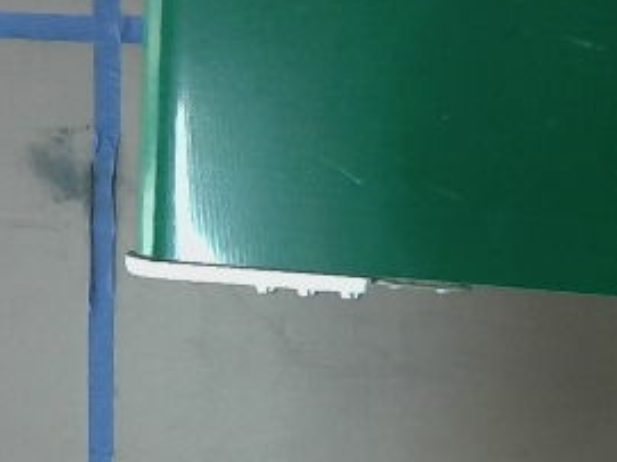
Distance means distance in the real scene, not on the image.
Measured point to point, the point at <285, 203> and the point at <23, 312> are 5.8 inches apart.
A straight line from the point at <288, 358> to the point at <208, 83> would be 5.3 inches long.
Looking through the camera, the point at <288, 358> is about 16.9 inches away.
